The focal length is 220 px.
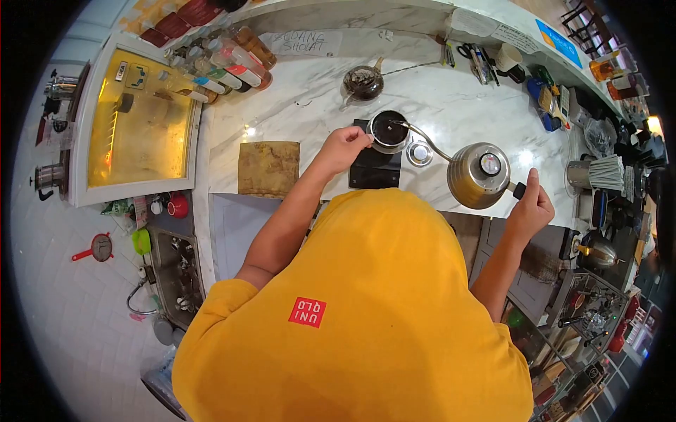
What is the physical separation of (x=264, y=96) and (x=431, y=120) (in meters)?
0.501

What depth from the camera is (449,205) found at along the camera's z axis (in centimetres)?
55.3

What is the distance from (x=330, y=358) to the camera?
0.140 m

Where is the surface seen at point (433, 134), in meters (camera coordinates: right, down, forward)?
(0.247, -0.228, 0.516)

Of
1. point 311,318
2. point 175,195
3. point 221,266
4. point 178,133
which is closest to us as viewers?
point 311,318

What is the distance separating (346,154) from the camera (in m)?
0.374

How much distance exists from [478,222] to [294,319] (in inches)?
59.73

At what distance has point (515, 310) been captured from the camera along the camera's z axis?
2.603ft

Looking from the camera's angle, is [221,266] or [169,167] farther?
[221,266]

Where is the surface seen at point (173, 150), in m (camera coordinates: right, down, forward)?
(-0.529, -0.214, 0.500)

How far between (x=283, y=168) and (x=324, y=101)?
228mm

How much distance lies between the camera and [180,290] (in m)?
0.915

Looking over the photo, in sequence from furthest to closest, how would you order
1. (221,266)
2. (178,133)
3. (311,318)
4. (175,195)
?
(221,266) > (175,195) > (178,133) > (311,318)

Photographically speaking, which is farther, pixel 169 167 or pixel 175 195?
pixel 175 195

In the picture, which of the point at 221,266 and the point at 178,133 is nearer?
the point at 178,133

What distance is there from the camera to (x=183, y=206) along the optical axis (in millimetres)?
651

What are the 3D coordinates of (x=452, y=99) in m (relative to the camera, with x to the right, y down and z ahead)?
(0.312, -0.340, 0.491)

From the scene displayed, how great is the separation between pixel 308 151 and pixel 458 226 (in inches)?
44.02

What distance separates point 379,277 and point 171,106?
78.2 cm

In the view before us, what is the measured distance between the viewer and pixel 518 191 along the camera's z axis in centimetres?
25.3

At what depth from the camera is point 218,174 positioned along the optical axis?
24.66 inches

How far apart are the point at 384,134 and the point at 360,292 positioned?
32.0cm

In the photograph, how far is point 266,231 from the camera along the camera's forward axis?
0.377 m
